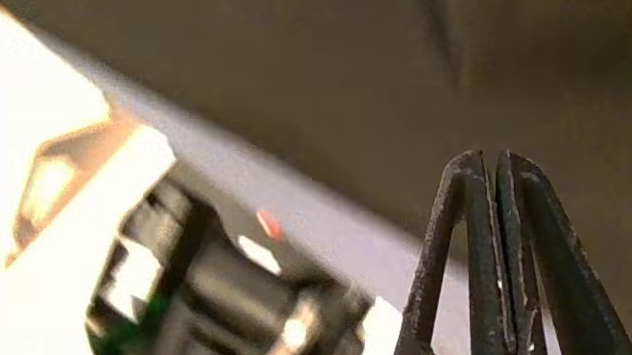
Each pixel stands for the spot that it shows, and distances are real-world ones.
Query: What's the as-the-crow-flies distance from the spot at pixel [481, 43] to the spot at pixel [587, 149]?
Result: 52 mm
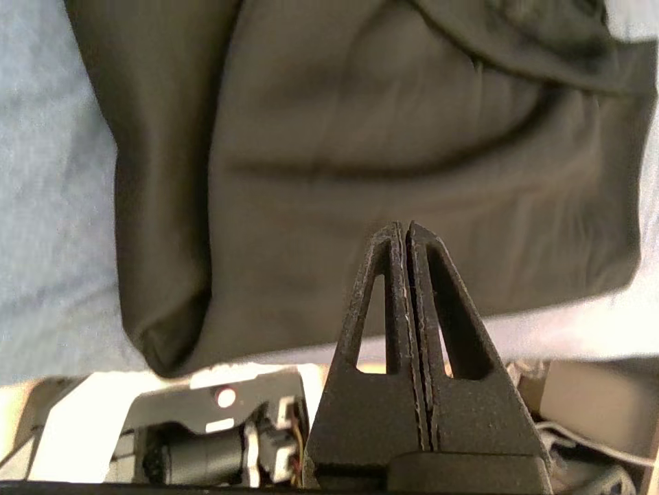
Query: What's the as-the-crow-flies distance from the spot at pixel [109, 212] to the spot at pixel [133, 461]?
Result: 586 mm
